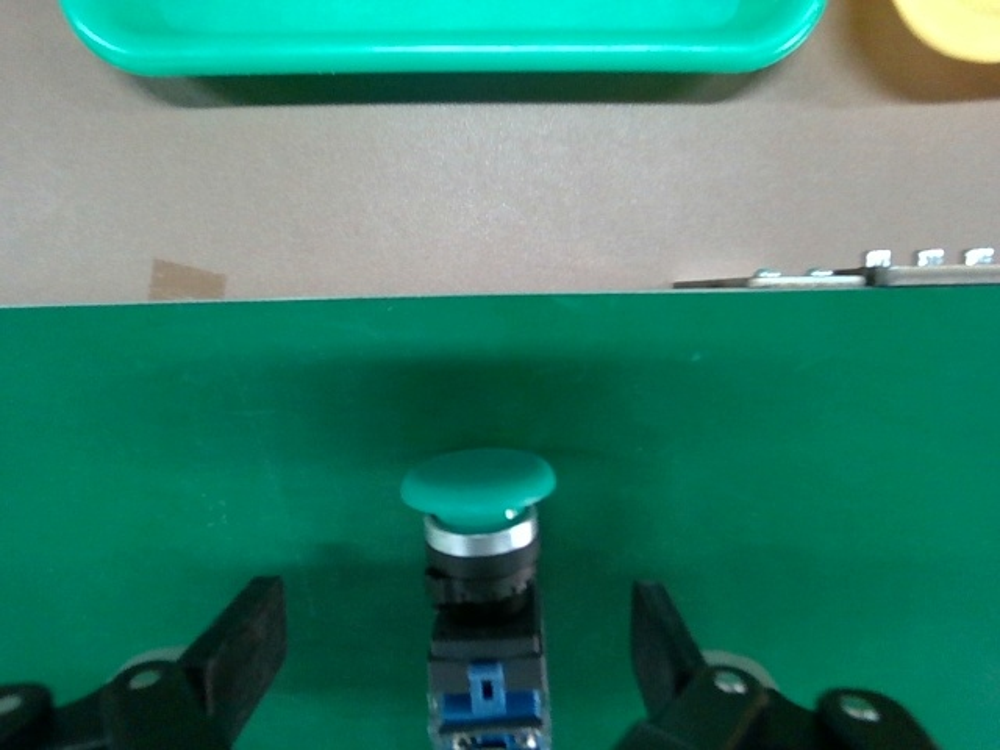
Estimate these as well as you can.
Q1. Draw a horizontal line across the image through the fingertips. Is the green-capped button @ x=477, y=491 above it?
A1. Yes.

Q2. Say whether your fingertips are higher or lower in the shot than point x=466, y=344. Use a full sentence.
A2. The fingertips are lower in the shot.

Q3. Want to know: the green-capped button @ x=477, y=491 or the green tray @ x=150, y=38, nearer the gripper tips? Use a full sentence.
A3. Of the green-capped button @ x=477, y=491 and the green tray @ x=150, y=38, the one the claw is nearest to is the green-capped button.

